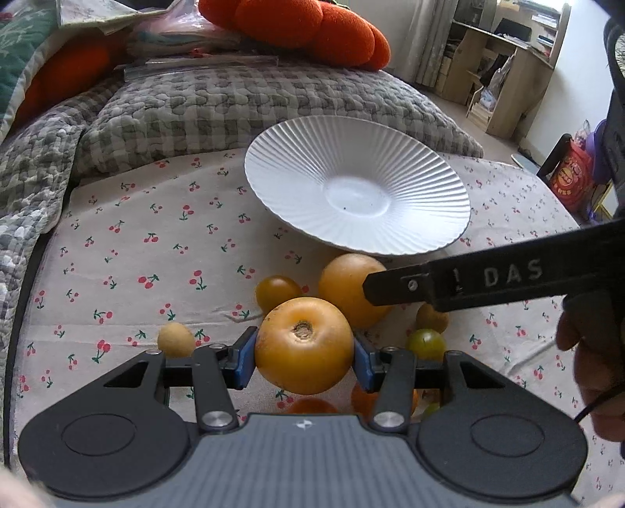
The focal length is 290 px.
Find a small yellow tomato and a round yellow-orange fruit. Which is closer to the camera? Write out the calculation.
Small yellow tomato: pixel (274, 290), depth ~ 18.4 cm
Round yellow-orange fruit: pixel (304, 341), depth ~ 12.4 cm
Depths: 12.4 < 18.4
Closer to the camera: round yellow-orange fruit
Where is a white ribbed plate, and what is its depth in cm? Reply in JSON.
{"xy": [359, 186], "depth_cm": 28.6}
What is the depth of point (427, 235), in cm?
21.4
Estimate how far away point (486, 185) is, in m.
0.358
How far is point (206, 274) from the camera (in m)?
0.211
